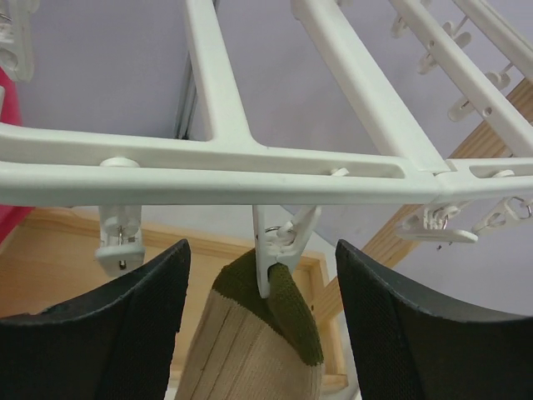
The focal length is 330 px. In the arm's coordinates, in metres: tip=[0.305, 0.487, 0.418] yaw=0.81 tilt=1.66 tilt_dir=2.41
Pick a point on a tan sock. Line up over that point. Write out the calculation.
Tan sock: pixel (246, 325)
Going straight down, the gripper lands at: (260, 246)
Gap right in the picture ≈ 0.002 m
Gap up in the picture ≈ -0.026 m
Picture right, in the arm's axes = (cos(yaw), sin(yaw)) = (cos(0.81), sin(0.81)) = (0.689, 0.724)
Picture up, in the arm's axes = (-sin(yaw), cos(yaw)) = (-0.724, 0.689)
Move = gap right * picture right + gap up * picture up = 0.002 * (0.689, 0.724) + (-0.026) * (-0.724, 0.689) = (0.020, -0.016) m
New position = tip + move = (0.305, 0.487) + (0.020, -0.016) = (0.325, 0.471) m
Distance to move = sqrt(0.020^2 + (-0.016)^2) = 0.026 m
Lined up already (within 0.02 m)? 0.026 >= 0.02, so no
